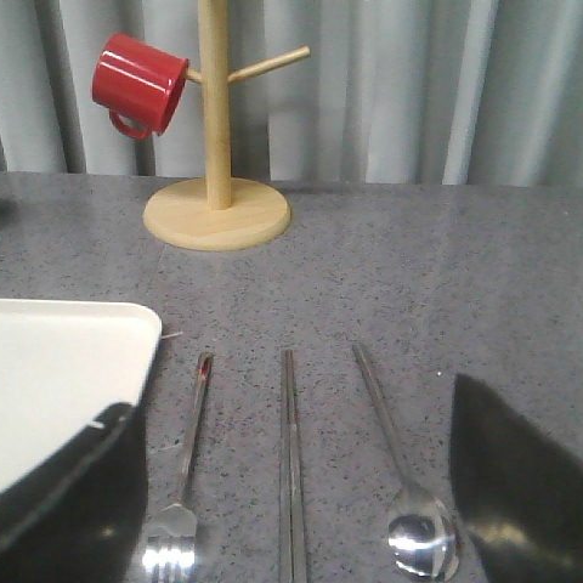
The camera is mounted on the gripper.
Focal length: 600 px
Q1. For 'the gripper does not have the fork @ column 170, row 553 on its ___ side' to be inaccurate in the camera view, which word goes in the blank, right or left?
a. right b. left
A1. b

Q2. Would moving the spoon @ column 422, row 531 a bit to the right, as the camera sees it, bring it sideways closer to the fork @ column 170, row 553?
a. no b. yes
A2. a

Q3. Were the spoon @ column 422, row 531 moved across to the gripper's other side, would it appear right of the gripper in the image?
a. yes b. no
A3. b

Q4. A puck slides from the white plate @ column 9, row 377 horizontally toward the right border of the image. Will it go over the image's central vertical line?
a. yes b. no
A4. a

